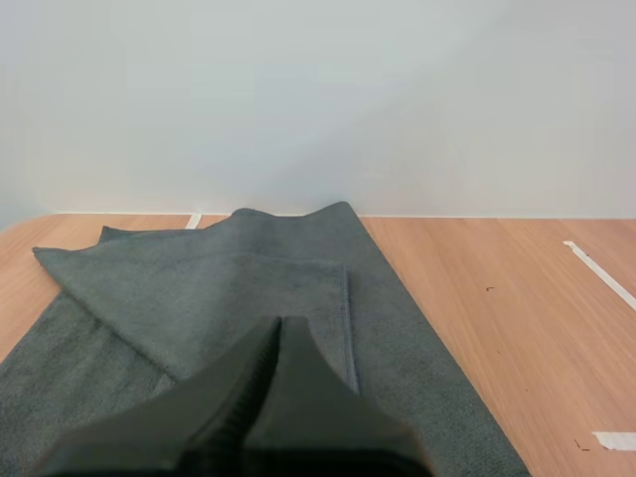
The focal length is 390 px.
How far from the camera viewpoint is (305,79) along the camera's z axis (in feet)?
1.33

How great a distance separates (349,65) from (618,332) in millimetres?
350

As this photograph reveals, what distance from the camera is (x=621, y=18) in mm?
381

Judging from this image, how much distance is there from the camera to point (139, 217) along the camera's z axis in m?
0.48

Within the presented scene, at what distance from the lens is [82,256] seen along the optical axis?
390 millimetres

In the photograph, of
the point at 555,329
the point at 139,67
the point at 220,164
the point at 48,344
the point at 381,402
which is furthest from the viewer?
the point at 220,164

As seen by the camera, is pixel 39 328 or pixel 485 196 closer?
pixel 39 328

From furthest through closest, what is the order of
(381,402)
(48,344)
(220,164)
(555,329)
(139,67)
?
1. (220,164)
2. (139,67)
3. (555,329)
4. (48,344)
5. (381,402)

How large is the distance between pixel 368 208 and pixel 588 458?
328 mm

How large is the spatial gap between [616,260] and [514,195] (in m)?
0.13

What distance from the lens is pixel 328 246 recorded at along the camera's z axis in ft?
1.37

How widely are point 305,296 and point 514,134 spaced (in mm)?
307

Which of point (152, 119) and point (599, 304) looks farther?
point (152, 119)

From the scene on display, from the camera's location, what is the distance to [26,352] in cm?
28.6

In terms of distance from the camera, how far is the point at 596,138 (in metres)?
0.45

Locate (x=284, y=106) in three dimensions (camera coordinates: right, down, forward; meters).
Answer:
(-0.044, -0.142, 0.422)

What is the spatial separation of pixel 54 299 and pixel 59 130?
8.09 inches

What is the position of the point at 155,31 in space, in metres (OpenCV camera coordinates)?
(-0.167, -0.203, 0.378)

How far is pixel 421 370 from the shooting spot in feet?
0.92

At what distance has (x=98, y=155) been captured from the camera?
447 mm

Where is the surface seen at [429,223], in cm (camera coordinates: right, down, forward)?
(13.2, -1.7, 48.5)

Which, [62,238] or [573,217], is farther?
[573,217]

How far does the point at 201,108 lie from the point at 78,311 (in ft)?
0.78
